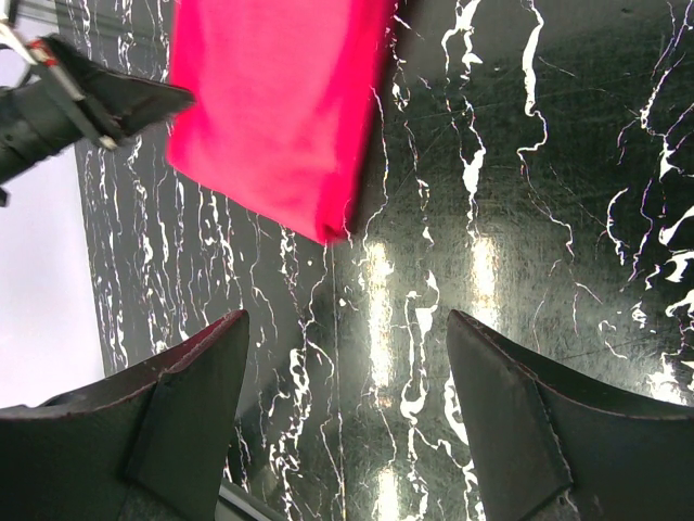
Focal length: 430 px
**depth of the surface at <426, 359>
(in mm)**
316 millimetres

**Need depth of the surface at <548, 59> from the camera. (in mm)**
236 millimetres

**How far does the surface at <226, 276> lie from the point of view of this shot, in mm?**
472 millimetres

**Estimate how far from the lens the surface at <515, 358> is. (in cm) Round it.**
10 centimetres

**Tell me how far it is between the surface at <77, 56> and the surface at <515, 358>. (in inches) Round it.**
16 inches

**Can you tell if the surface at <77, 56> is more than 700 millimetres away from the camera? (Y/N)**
N

